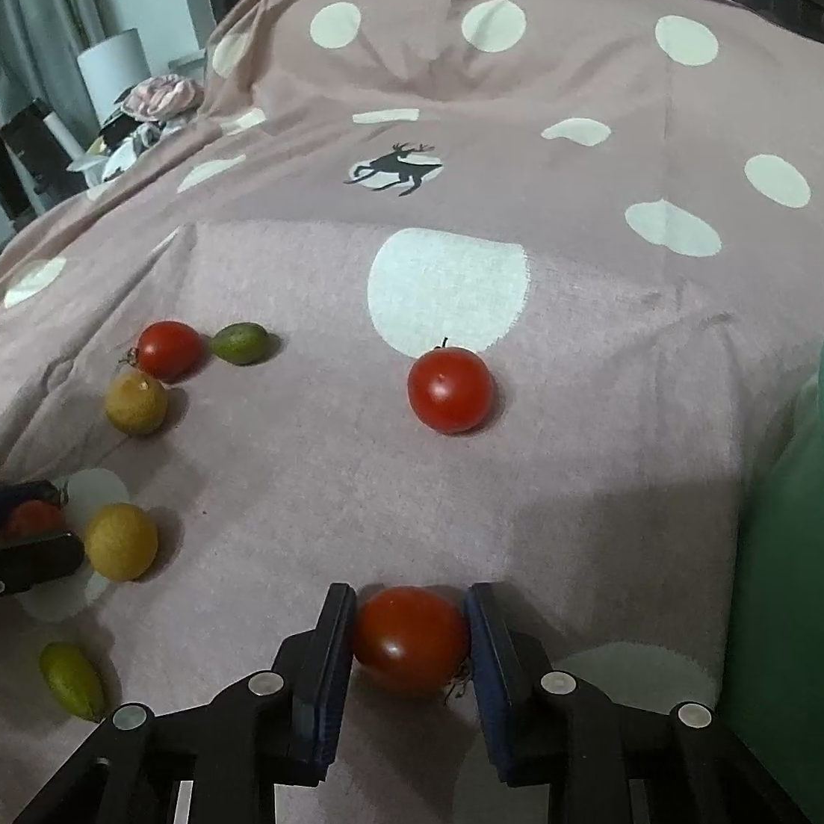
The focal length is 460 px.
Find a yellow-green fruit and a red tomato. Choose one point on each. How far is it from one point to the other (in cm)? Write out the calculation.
Yellow-green fruit: pixel (66, 670), depth ≈ 10.9 cm
Red tomato: pixel (411, 636), depth ≈ 10.2 cm
Difference across the image ≈ 11.4 cm
Depth difference = 10.9 − 10.2 = 0.7 cm
Straight-line distance = √(difference across the image² + depth difference²) = √(11.4² + 0.7²) = 11.4 cm
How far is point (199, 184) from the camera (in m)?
0.31
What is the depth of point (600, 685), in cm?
9.4
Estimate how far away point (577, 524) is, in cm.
12.4
